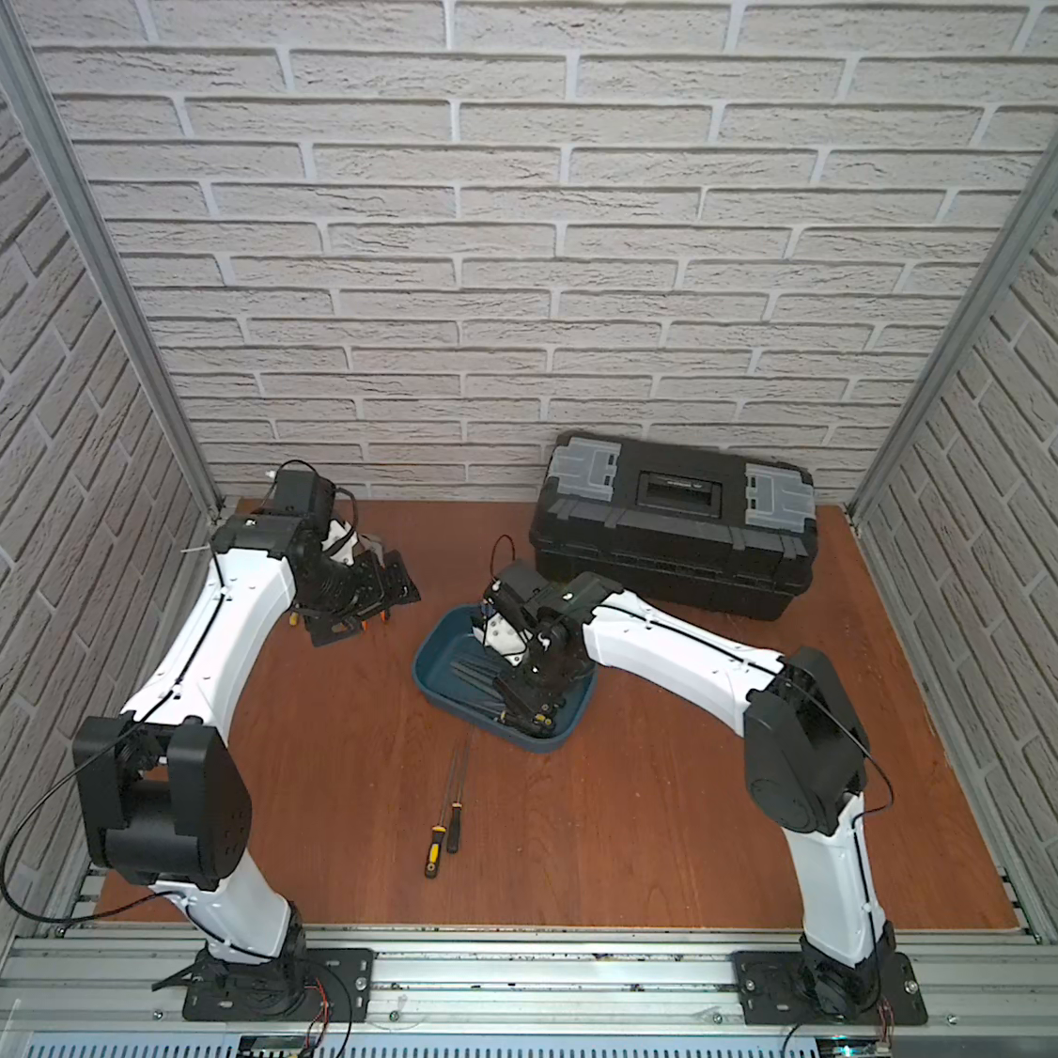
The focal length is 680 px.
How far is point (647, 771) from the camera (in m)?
0.92
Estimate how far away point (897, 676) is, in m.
1.02
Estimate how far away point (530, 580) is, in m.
0.75
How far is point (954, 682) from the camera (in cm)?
101.7
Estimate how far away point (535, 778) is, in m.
0.91
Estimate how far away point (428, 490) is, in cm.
125.5
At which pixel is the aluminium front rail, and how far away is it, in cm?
(483, 1008), 74.5 cm
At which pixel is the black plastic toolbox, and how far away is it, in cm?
(689, 528), 97.2 cm
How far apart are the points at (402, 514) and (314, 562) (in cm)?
58.4
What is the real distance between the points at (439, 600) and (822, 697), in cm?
66.2
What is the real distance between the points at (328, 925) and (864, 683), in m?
0.81
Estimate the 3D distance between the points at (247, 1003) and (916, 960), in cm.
74.7
